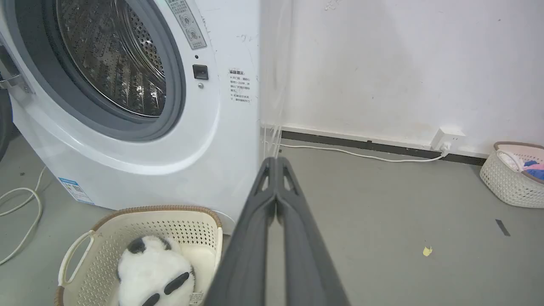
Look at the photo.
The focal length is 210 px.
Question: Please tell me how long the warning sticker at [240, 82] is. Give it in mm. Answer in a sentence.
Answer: Based on the photo, the length of the warning sticker at [240, 82] is estimated at 46 mm.

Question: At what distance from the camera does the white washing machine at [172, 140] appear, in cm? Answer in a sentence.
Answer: The z-distance from the camera to the white washing machine at [172, 140] is 42.8 cm.

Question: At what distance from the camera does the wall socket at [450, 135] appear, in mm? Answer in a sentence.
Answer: The z-distance from the camera to the wall socket at [450, 135] is 822 mm.

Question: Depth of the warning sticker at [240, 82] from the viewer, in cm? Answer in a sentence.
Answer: The estimated depth of the warning sticker at [240, 82] from the camera is 30.3 cm.

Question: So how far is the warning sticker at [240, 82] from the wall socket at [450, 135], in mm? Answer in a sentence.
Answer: The distance separating the warning sticker at [240, 82] and the wall socket at [450, 135] is roughly 938 mm.

